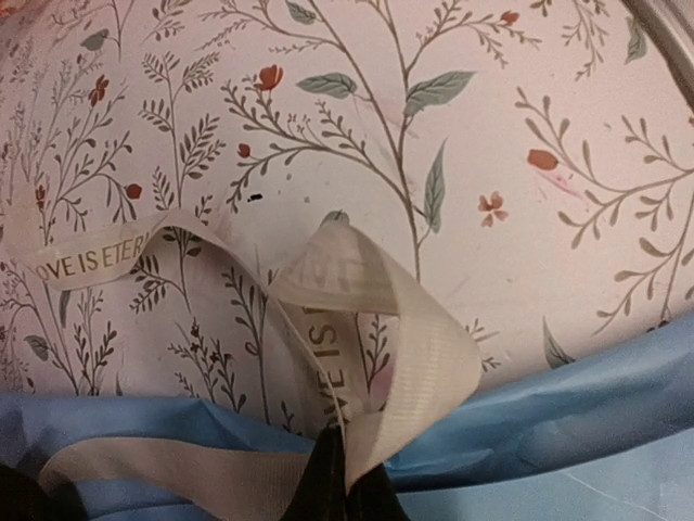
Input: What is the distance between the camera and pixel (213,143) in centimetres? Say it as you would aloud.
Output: fourteen centimetres
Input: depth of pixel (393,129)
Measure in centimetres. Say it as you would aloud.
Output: twelve centimetres
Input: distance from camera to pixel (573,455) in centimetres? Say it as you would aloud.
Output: nine centimetres
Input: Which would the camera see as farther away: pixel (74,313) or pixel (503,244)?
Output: pixel (74,313)
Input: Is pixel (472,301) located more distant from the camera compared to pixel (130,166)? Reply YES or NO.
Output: NO
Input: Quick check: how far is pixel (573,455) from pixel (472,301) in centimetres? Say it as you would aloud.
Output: six centimetres
